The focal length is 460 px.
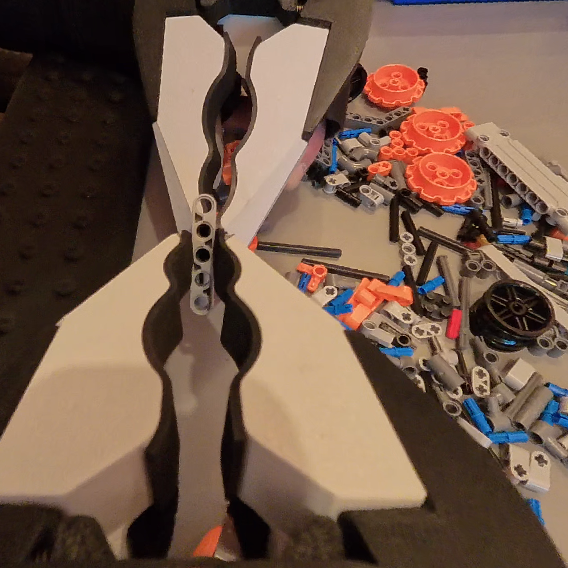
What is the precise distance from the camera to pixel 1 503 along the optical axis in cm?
5.7

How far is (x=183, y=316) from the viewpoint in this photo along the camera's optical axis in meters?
0.232

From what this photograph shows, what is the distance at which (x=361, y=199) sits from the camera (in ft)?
0.948

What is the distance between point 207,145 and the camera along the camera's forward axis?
0.554 ft

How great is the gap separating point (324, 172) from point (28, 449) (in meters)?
0.257

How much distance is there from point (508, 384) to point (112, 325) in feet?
0.666

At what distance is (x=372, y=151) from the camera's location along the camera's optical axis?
30.6 centimetres

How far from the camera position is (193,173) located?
16.9cm

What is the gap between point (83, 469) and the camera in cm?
6.3

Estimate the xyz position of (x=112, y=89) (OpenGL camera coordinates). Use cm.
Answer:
(-11.8, 13.4, -29.6)

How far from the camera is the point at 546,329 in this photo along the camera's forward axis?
0.772 feet

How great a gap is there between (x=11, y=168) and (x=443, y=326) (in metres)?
0.255

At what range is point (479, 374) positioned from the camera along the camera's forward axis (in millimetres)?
239

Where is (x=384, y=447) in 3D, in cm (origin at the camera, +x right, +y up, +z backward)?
(1.4, -2.5, -7.5)

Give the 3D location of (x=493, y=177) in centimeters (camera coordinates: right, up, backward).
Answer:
(12.5, 6.7, -31.3)
